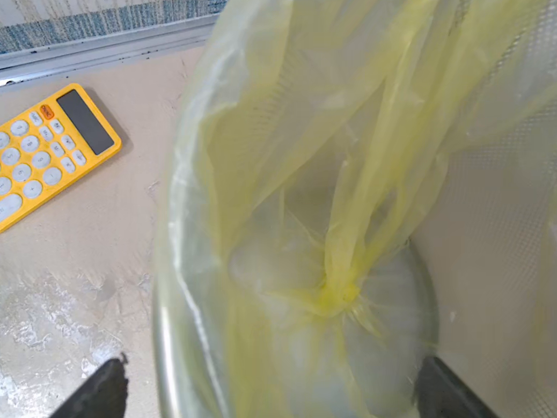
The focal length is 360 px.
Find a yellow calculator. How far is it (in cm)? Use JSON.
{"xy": [31, 155], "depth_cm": 34.6}
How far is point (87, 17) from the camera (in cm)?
44.2
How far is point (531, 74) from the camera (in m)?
0.186
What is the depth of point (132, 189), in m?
0.365
